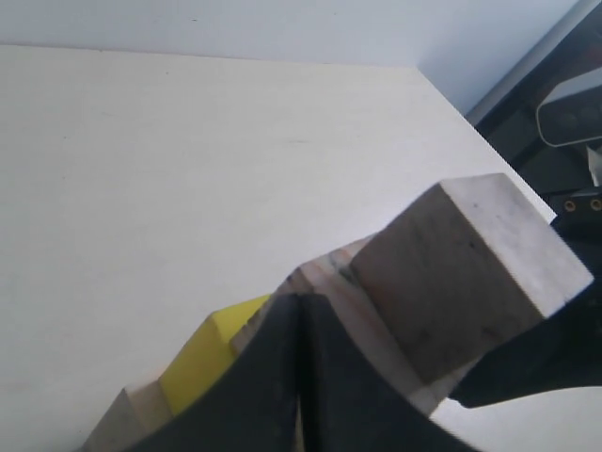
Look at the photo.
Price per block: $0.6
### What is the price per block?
The price per block is $0.6.

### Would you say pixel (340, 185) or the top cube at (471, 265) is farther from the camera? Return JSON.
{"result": "pixel (340, 185)"}

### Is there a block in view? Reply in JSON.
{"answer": "yes"}

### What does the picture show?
A close view of several blocks, near dark gripper parts, above a plain pale surface.

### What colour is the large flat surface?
Pale grey or off-white

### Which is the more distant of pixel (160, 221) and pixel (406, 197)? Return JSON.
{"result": "pixel (406, 197)"}

